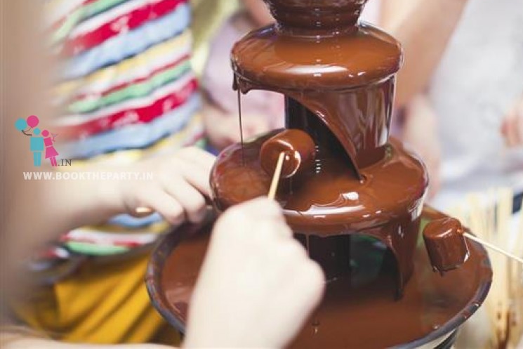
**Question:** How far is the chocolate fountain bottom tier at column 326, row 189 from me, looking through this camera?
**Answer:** Depth: 75.8 cm.

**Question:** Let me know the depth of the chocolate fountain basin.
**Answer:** About 80.1 cm from the camera.

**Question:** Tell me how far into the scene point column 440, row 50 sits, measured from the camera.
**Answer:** That's 113.8 cm.

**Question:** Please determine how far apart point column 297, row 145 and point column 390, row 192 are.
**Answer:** Somewhere around 7.7 cm.

